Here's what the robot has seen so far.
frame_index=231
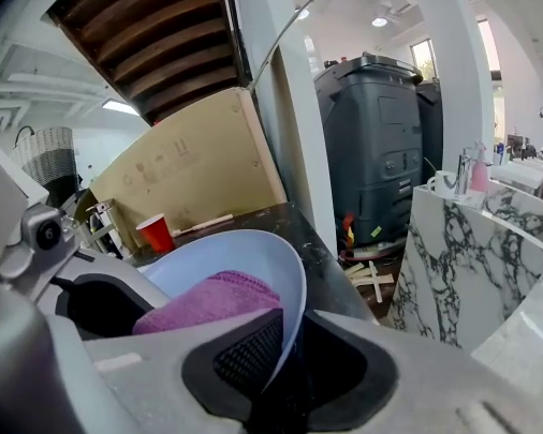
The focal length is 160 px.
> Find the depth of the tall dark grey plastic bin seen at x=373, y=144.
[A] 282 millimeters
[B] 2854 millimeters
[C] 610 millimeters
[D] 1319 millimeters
C
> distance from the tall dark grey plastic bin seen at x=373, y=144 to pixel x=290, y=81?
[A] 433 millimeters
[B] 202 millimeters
A
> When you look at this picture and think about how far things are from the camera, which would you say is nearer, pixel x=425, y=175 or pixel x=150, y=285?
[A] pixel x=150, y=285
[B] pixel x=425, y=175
A
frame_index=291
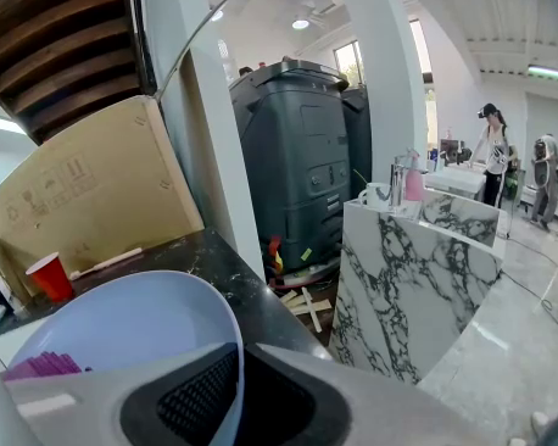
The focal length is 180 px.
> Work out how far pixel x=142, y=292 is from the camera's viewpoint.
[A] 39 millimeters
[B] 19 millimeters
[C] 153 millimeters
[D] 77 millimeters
C
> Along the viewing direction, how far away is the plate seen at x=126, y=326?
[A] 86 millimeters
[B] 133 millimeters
B
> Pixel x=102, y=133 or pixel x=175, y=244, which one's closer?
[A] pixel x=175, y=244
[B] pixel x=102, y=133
B
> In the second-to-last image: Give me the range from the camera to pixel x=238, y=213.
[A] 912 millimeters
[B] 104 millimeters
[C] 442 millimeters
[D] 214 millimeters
C
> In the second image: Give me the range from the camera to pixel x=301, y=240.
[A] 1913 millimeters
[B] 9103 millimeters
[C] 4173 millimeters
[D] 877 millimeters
D
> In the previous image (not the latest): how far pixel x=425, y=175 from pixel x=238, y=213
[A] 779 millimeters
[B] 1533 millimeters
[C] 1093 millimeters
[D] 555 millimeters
C
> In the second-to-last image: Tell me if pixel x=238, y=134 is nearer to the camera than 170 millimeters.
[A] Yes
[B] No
B
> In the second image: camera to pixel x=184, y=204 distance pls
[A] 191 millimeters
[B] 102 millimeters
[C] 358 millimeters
C
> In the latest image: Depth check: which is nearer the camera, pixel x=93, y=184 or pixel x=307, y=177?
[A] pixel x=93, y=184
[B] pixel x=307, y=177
A
